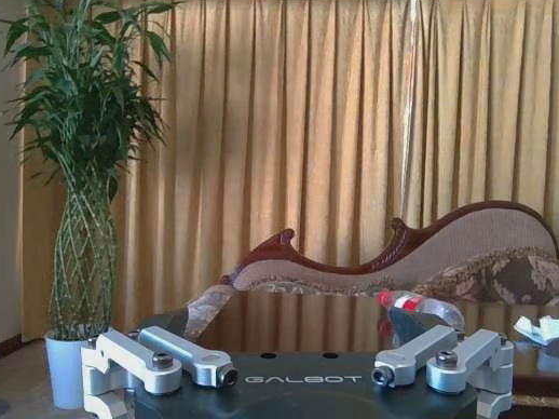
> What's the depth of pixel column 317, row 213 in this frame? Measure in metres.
roughly 2.73 m
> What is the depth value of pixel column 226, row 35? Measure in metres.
roughly 2.75 m
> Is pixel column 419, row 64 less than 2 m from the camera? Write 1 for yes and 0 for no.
0
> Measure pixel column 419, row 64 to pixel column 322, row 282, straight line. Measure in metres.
roughly 1.57 m
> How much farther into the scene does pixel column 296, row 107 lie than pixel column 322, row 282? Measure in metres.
roughly 0.67 m
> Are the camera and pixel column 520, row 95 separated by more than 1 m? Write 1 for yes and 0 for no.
1
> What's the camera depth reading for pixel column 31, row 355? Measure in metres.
roughly 2.61 m
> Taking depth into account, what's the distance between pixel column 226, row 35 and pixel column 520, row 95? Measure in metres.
roughly 1.92 m
